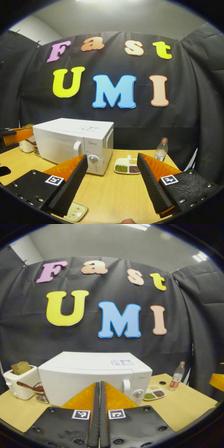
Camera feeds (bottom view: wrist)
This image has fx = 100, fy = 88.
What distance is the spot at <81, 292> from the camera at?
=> Roughly 72.1 centimetres.
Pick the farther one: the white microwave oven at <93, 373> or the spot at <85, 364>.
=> The spot at <85, 364>.
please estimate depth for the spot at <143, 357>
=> Roughly 84.6 centimetres.
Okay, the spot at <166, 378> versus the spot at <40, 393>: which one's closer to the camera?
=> The spot at <40, 393>.
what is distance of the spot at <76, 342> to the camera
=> Roughly 72.5 centimetres.
